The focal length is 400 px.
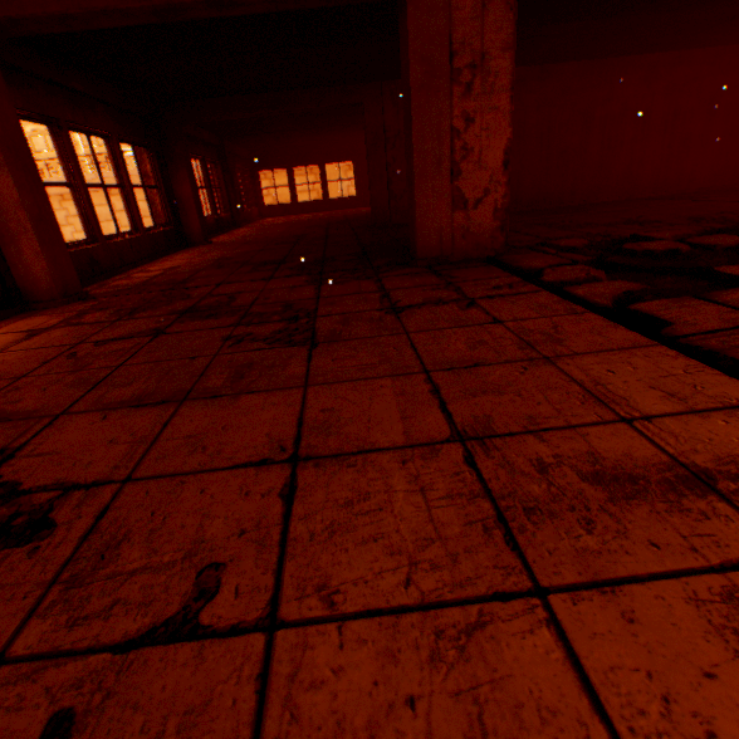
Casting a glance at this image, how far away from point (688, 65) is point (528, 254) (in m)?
7.83

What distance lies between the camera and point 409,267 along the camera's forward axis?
4.22m

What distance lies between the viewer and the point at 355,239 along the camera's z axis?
7025 millimetres

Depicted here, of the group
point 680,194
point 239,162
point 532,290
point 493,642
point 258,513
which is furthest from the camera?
point 239,162

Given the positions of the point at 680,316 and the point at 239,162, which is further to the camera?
the point at 239,162

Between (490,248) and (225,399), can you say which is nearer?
(225,399)

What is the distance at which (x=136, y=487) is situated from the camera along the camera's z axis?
4.20ft

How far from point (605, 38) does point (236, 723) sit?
928 cm

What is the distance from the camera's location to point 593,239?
4693mm

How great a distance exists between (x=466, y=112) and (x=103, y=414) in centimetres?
383

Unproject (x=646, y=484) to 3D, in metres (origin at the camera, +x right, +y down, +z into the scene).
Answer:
(0.74, 0.31, 1.10)

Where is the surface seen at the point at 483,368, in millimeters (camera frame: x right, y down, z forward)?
(515, -6, 1836)

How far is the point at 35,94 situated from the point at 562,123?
890 cm

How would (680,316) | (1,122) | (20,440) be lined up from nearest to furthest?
(20,440), (680,316), (1,122)

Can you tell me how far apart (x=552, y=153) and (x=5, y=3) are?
8795 mm

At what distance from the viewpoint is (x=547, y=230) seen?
573 cm

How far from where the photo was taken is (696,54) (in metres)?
7.97

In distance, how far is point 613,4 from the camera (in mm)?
5131

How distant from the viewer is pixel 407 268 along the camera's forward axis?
164 inches

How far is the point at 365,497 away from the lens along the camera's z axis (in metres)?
1.15

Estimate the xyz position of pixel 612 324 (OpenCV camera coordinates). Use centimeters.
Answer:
(131, -24, 218)

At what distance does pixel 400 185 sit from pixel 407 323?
275 inches

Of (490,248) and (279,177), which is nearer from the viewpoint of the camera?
(490,248)
